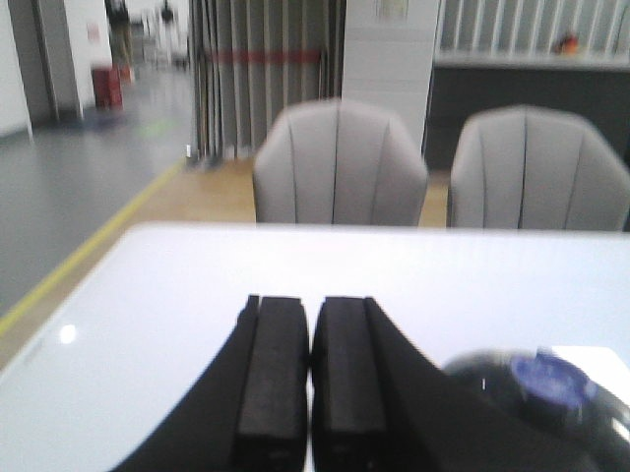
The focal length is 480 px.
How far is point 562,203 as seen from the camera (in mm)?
1353

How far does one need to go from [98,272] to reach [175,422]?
77.1 cm

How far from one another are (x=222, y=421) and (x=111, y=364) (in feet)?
1.90

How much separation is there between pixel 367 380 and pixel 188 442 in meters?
0.03

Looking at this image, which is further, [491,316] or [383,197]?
[383,197]

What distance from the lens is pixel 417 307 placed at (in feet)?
2.30

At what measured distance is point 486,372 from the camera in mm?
452

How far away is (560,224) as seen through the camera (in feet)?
4.48

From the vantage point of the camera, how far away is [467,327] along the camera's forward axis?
2.163 ft

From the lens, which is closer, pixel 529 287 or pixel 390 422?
pixel 390 422

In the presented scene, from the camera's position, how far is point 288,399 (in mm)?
78

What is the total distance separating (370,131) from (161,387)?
99.9 centimetres

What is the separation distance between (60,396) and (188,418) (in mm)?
553

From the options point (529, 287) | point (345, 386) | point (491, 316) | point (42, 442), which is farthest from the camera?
point (529, 287)

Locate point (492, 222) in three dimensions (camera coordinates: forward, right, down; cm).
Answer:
(139.5, 50.9, 2.5)

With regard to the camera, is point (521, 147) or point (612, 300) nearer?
point (612, 300)

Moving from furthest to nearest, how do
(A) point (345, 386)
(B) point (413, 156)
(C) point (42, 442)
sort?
1. (B) point (413, 156)
2. (C) point (42, 442)
3. (A) point (345, 386)

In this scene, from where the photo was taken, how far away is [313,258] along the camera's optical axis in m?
0.83

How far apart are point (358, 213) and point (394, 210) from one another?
0.373ft

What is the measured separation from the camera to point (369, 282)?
76.2cm

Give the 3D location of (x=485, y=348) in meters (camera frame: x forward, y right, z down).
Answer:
(0.620, 0.217, 0.172)

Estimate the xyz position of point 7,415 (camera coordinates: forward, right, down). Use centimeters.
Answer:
(50.1, -31.9, 20.8)

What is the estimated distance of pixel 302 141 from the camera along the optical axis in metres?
1.37
